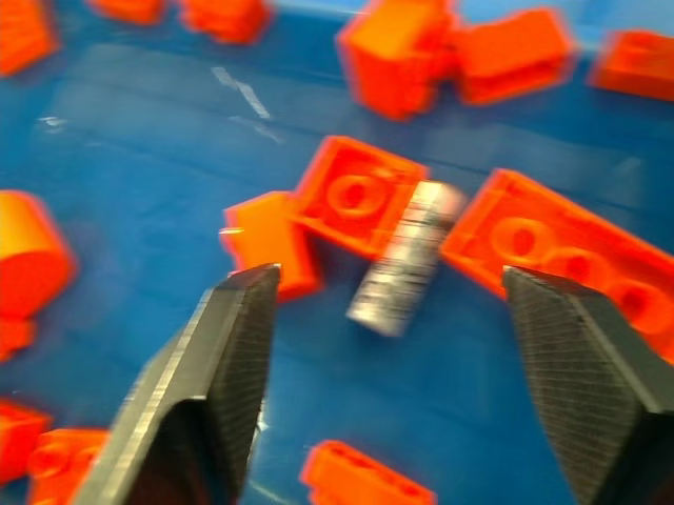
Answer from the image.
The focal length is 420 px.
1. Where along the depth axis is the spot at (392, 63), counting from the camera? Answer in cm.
12.6 cm
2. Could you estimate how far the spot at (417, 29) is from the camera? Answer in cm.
12.6 cm
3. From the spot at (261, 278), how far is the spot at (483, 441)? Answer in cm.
7.7 cm
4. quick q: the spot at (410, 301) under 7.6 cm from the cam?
no
